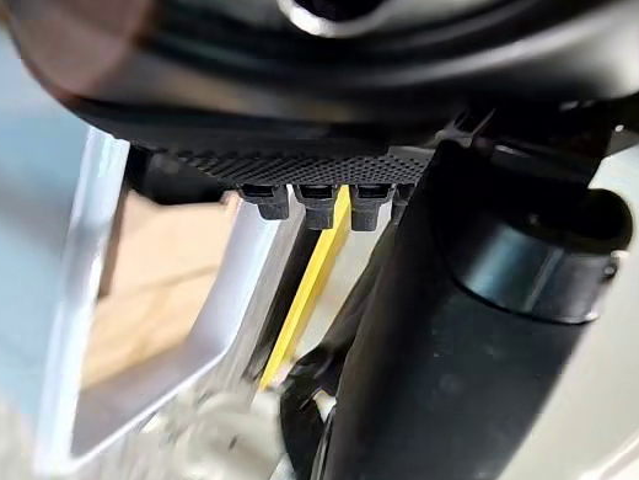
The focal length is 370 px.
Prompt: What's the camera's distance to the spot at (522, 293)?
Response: 61 millimeters.

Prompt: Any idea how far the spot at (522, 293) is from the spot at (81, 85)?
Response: 81 millimeters.

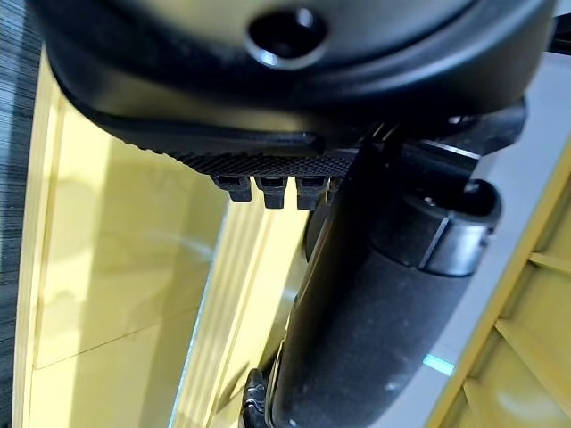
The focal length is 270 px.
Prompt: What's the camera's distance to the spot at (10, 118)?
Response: 499 millimeters.

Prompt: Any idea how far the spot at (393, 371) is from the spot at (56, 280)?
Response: 627 millimeters.

